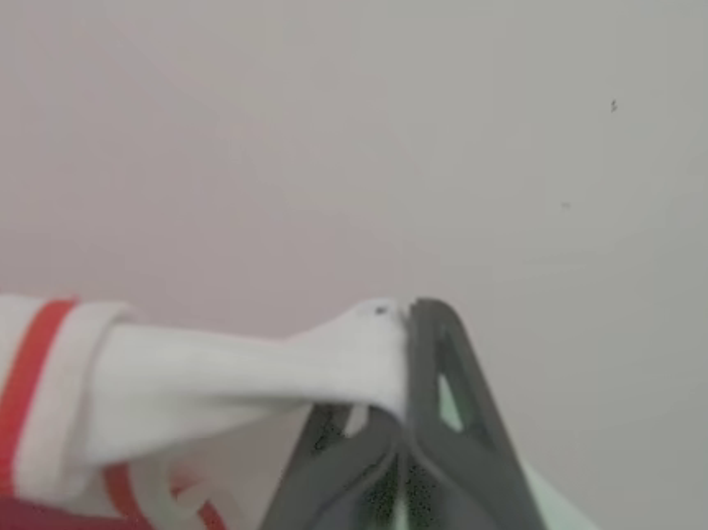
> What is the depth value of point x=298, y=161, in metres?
About 0.274 m
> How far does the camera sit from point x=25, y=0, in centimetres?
About 27.1 cm
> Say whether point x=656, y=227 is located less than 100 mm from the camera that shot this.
No
